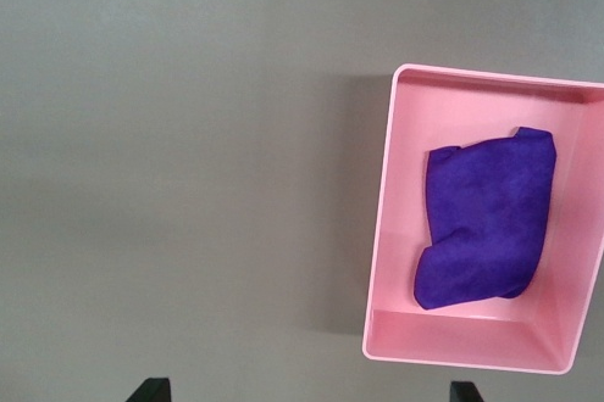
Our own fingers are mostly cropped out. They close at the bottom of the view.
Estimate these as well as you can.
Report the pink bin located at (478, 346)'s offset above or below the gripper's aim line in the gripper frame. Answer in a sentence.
Move 14.0 cm down.

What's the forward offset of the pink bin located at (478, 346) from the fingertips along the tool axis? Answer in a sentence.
It's 39.1 cm.

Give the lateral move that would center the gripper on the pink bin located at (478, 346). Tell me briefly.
Something like 17.4 cm to the right.

